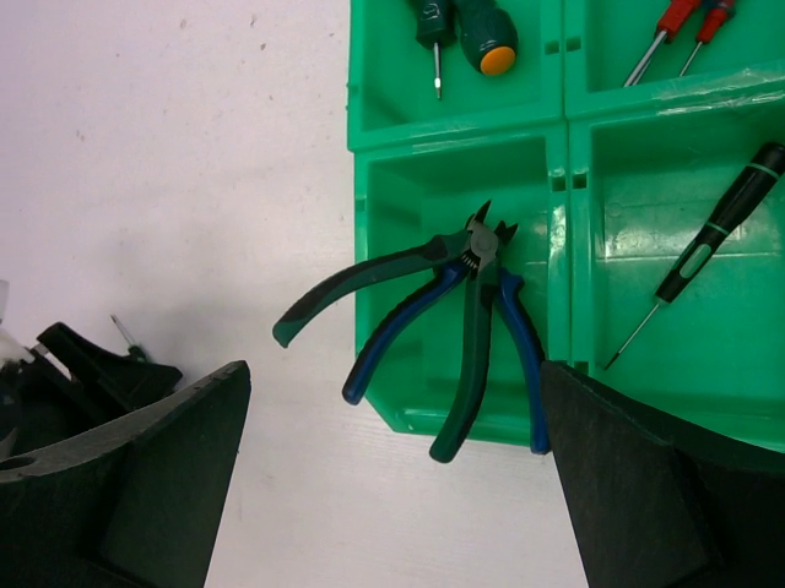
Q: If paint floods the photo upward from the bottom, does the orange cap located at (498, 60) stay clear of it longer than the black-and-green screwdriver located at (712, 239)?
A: yes
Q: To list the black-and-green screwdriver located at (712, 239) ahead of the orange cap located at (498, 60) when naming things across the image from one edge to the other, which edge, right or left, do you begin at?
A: right
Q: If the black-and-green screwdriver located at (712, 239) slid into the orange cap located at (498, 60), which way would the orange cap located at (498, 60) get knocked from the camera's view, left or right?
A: left
